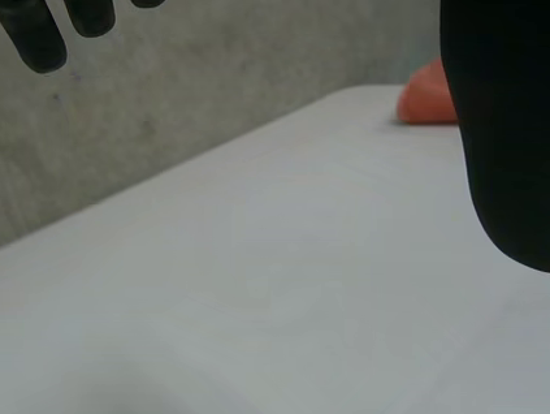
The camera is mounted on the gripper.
The orange cloth located at x=428, y=95 sits 65.4 centimeters from the camera.
The estimated distance from the point at x=363, y=408 to the orange cloth located at x=428, y=95 is 47.2 centimeters.
The point at x=366, y=134 appears at a camera distance of 69.0 centimeters.
